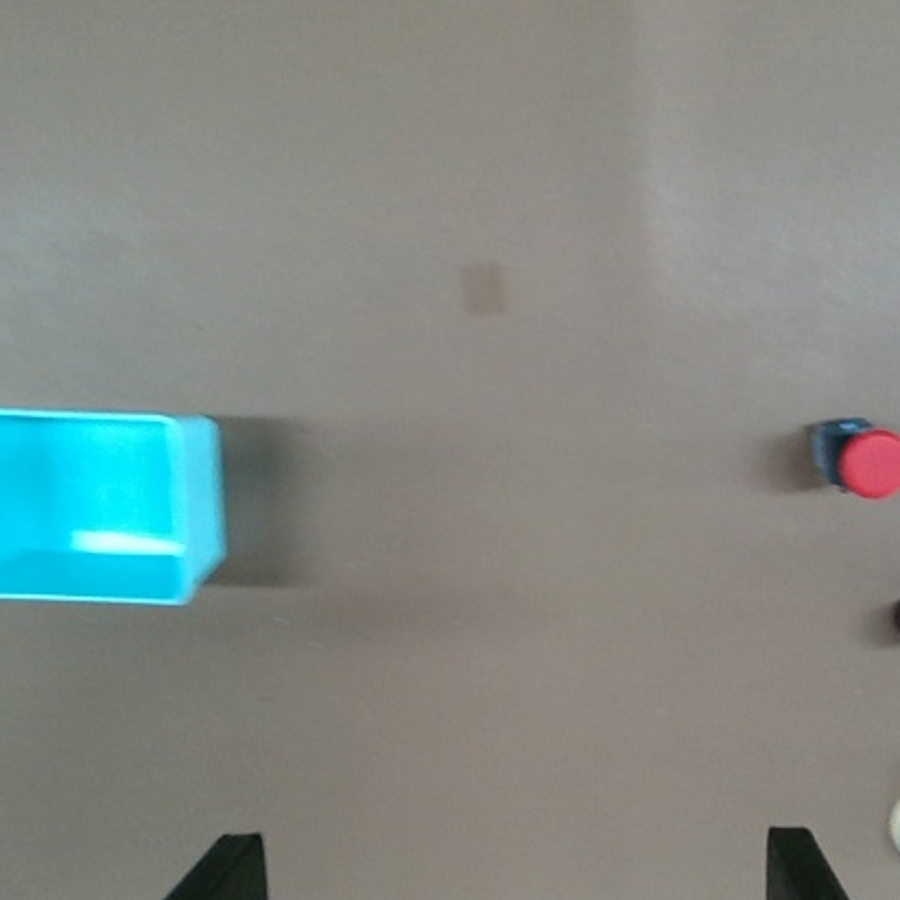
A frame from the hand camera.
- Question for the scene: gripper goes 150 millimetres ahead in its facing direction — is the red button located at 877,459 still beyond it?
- Yes.
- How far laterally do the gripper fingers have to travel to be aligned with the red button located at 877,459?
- Right: 0.175 metres.
